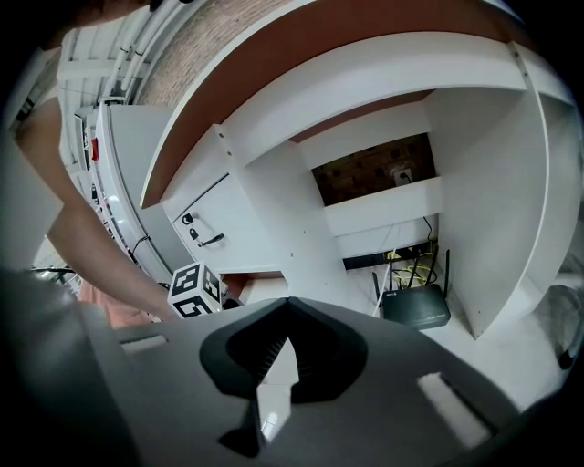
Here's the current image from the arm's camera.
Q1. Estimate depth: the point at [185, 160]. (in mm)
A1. 214 millimetres

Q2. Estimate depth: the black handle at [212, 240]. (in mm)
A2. 267 millimetres

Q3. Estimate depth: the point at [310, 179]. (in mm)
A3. 549 millimetres

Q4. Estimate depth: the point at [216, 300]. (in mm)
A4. 186 millimetres

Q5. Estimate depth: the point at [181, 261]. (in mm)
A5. 587 millimetres

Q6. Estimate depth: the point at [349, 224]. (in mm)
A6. 604 millimetres

